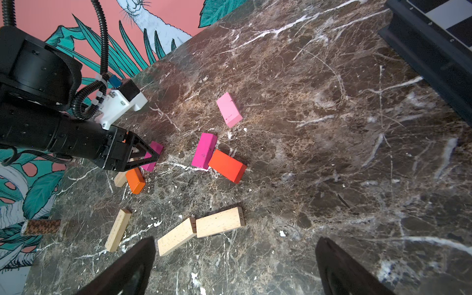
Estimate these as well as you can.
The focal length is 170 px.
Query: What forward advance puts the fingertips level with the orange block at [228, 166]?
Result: Something like 161 mm.
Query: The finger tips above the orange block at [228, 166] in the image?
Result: No.
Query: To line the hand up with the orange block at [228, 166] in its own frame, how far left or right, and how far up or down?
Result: Go 10 mm to the left and 48 mm down.
